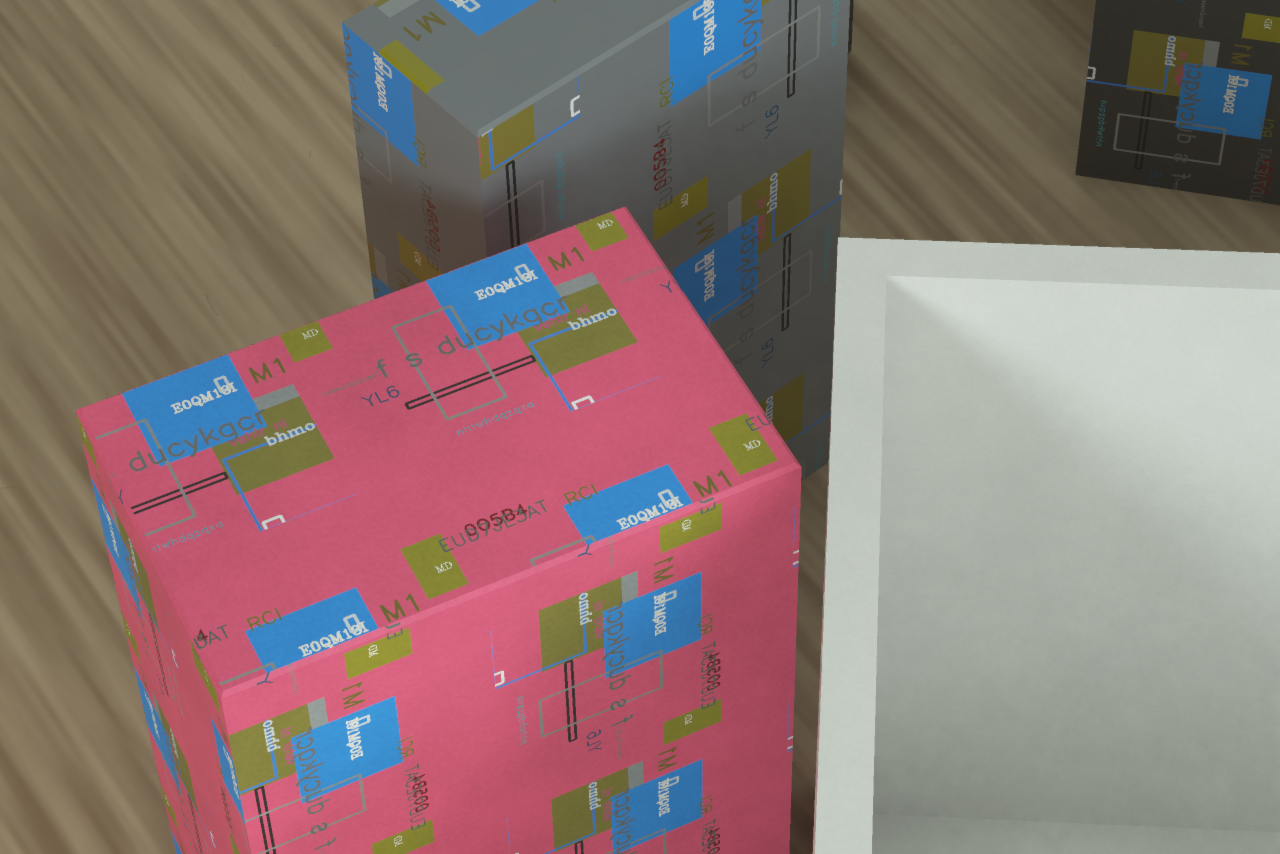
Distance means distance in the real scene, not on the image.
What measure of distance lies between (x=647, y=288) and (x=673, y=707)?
7.4 centimetres

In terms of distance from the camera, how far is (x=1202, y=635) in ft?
2.13

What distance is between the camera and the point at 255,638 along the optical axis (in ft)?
1.77

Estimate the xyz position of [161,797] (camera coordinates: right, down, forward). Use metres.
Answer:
(-0.101, 0.078, 0.715)

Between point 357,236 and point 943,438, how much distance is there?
24.5 centimetres

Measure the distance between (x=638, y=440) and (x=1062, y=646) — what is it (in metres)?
0.13

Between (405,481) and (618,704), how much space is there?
59mm

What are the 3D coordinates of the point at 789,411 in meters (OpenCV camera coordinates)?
(0.033, -0.003, 0.742)

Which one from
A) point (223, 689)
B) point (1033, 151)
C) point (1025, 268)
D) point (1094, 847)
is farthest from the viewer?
point (1033, 151)

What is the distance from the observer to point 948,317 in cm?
58.4

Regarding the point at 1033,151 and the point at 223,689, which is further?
the point at 1033,151

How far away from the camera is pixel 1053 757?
26.99 inches

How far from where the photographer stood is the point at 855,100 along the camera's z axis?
0.84 metres

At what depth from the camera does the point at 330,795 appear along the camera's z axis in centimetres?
56.7

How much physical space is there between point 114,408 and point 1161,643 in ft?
0.69

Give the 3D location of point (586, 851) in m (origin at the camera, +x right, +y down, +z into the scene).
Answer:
(-0.010, 0.077, 0.618)

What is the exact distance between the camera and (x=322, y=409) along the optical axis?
22.44 inches

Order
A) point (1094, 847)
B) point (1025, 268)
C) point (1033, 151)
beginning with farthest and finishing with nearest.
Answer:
point (1033, 151)
point (1094, 847)
point (1025, 268)

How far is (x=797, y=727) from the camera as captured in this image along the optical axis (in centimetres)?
72.4

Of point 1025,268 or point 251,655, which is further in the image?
point 1025,268

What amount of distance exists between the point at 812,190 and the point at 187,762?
18.1 centimetres

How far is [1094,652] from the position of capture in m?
0.66

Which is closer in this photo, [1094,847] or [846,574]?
[846,574]
